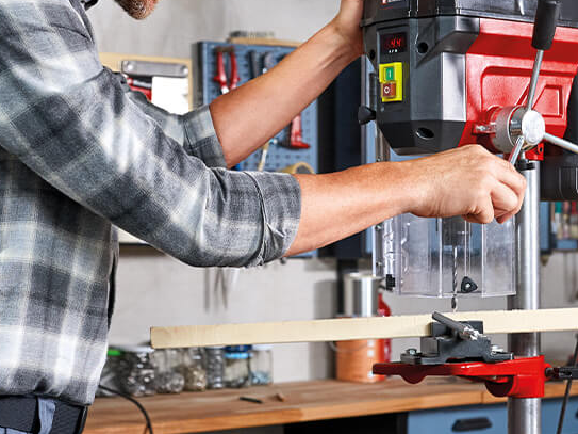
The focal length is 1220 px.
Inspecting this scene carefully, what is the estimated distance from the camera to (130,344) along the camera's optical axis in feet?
12.2

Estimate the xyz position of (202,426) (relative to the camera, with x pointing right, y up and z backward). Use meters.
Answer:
(-0.22, -0.53, -3.14)

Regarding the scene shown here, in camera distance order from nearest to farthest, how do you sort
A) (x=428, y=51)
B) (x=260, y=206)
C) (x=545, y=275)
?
1. (x=260, y=206)
2. (x=428, y=51)
3. (x=545, y=275)

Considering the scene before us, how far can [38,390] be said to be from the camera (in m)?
1.41

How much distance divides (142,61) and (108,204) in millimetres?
2320

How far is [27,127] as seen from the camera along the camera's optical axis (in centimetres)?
129

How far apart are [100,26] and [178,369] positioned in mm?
1058

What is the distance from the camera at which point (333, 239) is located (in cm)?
147

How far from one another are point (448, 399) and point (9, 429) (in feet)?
7.33

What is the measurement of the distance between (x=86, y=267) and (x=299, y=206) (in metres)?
0.26

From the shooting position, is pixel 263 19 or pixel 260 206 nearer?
pixel 260 206

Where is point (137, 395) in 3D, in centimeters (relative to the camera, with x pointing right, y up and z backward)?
(-44, -51, -355)

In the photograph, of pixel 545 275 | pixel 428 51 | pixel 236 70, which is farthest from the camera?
pixel 545 275

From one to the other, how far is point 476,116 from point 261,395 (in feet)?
6.57

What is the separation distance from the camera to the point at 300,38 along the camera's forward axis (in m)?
4.05

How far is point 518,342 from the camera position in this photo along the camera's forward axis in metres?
1.75

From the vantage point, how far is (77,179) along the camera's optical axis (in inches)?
51.5

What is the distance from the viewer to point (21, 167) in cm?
139

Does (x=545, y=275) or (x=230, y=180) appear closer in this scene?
(x=230, y=180)

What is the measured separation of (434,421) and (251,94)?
1824 mm

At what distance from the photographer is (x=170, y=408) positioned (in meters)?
3.29

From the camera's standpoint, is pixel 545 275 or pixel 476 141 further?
pixel 545 275

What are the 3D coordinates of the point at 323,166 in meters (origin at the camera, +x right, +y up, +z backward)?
(0.11, 0.16, -3.97)
